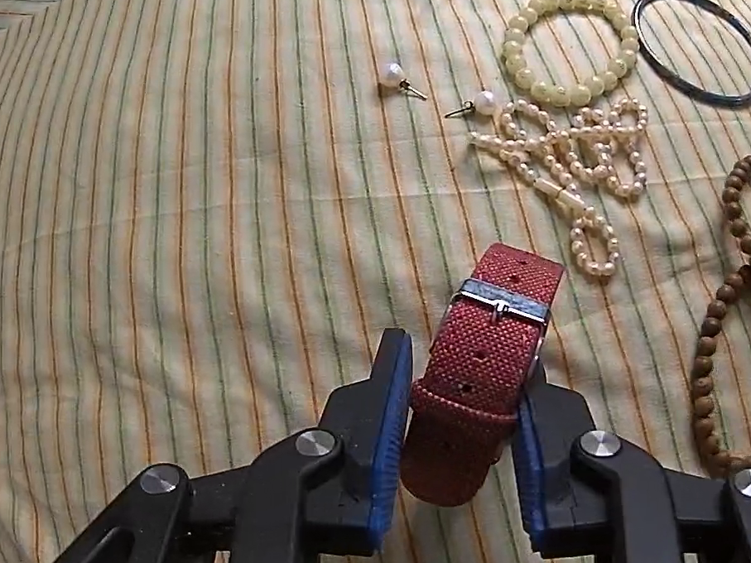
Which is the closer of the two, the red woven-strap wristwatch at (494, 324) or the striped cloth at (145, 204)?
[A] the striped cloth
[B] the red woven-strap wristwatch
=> B
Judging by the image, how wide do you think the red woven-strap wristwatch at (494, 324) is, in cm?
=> 1.9 centimetres
